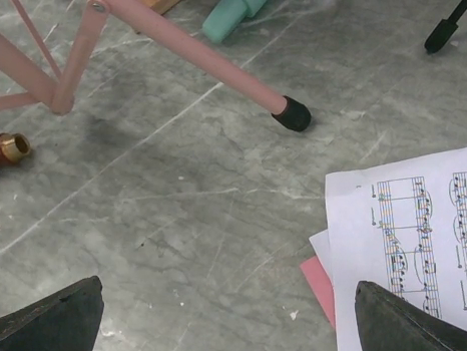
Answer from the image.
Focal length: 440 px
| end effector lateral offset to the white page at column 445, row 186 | Right: 0.135 m |
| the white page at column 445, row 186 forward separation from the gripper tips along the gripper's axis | 0.121 m |
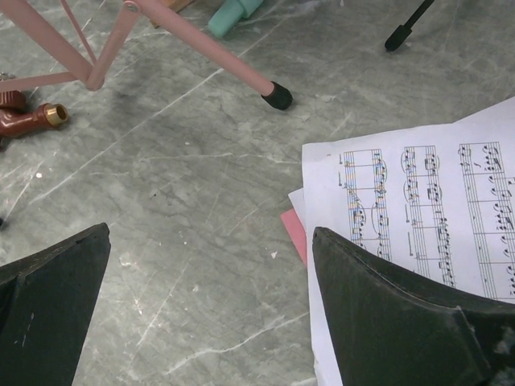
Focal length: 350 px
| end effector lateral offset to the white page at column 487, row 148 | Right: 0.211 m |
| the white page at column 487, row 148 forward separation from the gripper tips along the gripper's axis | 0.117 m |
